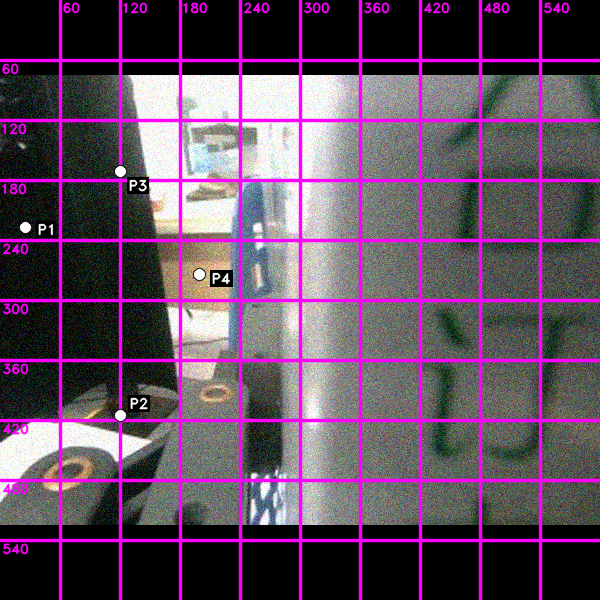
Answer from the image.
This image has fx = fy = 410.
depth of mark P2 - 4.7 ft
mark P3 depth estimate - 4.0 ft
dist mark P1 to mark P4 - 2.2 ft
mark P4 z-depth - 5.6 ft
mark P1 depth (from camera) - 3.9 ft
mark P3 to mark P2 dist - 2.8 ft
